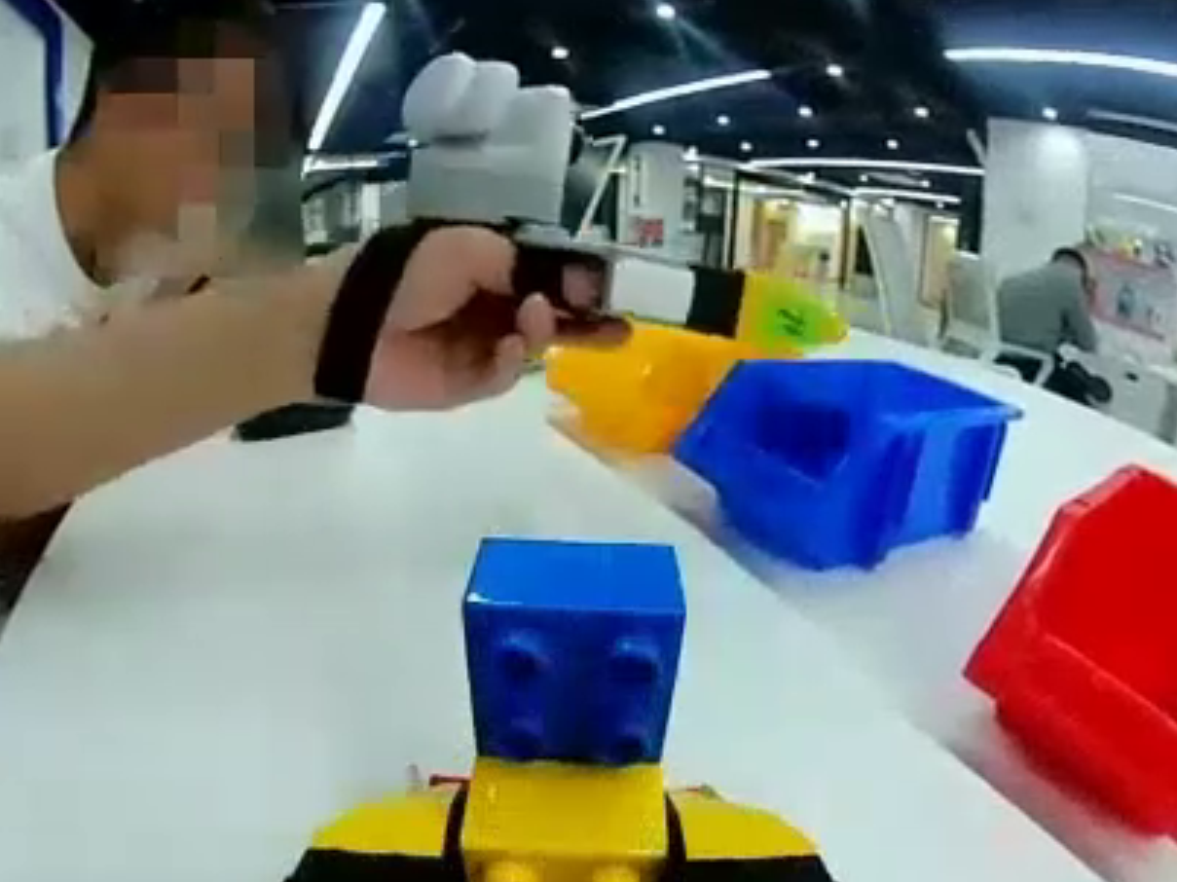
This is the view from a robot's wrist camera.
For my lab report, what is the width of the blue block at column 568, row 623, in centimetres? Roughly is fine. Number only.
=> 3
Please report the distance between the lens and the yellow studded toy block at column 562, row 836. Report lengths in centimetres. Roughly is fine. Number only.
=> 8
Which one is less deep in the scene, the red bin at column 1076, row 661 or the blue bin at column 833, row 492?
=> red bin
